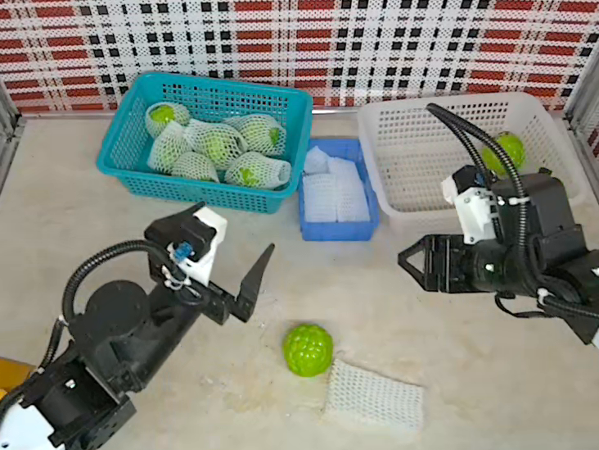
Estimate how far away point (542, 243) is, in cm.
57.3
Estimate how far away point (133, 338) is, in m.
0.53
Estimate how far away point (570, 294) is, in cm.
52.7
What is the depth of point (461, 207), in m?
0.70
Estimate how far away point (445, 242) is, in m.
0.67
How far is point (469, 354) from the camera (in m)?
0.91
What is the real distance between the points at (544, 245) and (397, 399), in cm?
37.5
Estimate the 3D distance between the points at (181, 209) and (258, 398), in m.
0.36
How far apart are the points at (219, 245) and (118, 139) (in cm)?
55.0
